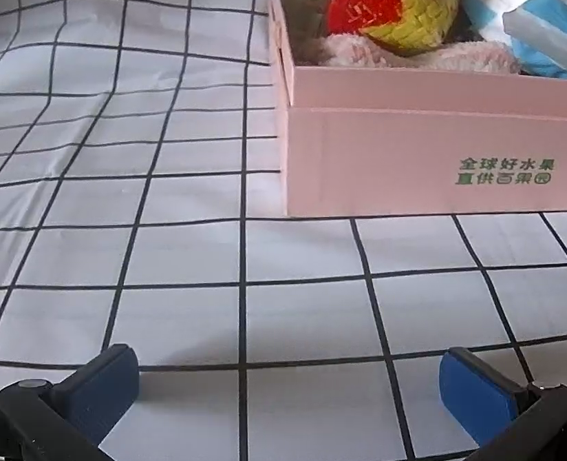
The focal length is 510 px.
[INFO] the spot at pixel column 45, row 429-the spot at pixel column 462, row 403 closer to camera: The spot at pixel column 45, row 429.
[INFO] depth reading for the spot at pixel column 523, row 23: 0.18 metres.
[INFO] estimated depth of the spot at pixel column 199, row 250: 0.20 metres.
[INFO] which nearer the spot at pixel column 463, row 174 vs the spot at pixel column 296, row 441: The spot at pixel column 296, row 441.
[INFO] estimated depth of the spot at pixel column 510, row 452: 0.07 metres.
